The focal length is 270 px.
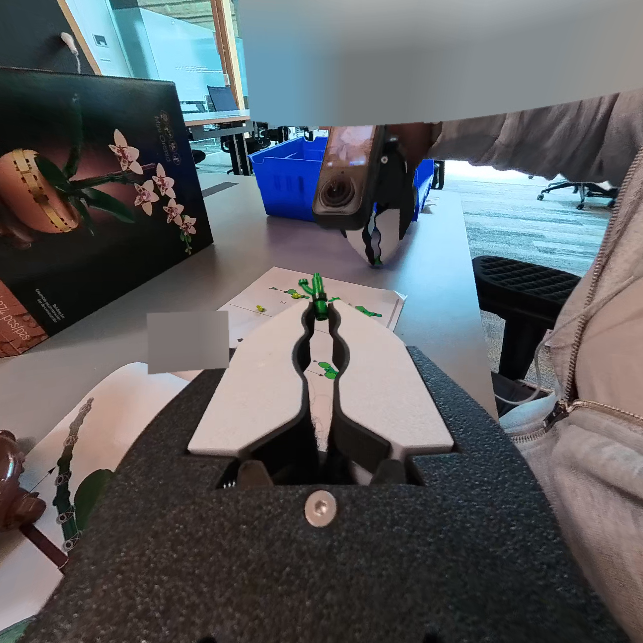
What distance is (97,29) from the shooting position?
3.589 m

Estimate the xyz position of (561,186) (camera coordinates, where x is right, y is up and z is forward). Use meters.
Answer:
(2.660, 1.500, 2.994)

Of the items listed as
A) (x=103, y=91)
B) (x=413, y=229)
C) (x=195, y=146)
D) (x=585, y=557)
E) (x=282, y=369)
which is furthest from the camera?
(x=195, y=146)

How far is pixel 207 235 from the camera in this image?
40.5 cm

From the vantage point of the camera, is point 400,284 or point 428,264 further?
point 428,264

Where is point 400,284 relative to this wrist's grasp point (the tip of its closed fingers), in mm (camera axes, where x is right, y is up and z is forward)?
(94, 35, 180)

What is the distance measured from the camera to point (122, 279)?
301 mm

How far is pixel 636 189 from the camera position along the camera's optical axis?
0.167 meters

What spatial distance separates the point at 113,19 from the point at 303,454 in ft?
20.508

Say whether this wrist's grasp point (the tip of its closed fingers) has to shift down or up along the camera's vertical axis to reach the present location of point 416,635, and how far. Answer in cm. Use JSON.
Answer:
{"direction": "down", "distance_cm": 5.2}

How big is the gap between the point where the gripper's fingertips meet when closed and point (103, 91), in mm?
297

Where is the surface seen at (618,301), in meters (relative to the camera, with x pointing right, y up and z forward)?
(0.187, 0.013, 0.170)

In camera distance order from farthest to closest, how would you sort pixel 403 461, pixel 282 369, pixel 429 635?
pixel 282 369
pixel 403 461
pixel 429 635

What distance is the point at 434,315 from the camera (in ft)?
0.906

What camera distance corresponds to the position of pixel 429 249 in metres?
0.402

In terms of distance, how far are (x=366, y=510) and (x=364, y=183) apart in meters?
0.196

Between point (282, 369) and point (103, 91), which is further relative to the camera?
point (103, 91)

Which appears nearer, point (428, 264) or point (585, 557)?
point (585, 557)

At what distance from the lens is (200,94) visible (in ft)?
14.731

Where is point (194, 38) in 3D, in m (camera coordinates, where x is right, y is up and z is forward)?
(-1.963, 4.369, 4.168)

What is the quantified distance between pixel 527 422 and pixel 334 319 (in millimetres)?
200

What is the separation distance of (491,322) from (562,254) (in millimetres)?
1139

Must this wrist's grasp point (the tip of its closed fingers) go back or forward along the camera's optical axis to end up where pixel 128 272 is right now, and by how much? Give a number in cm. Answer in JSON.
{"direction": "forward", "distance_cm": 16.1}

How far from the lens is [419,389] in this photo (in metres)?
0.078

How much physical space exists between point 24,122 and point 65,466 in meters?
0.250

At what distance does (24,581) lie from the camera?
0.122m

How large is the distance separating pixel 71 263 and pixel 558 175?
179.88 inches
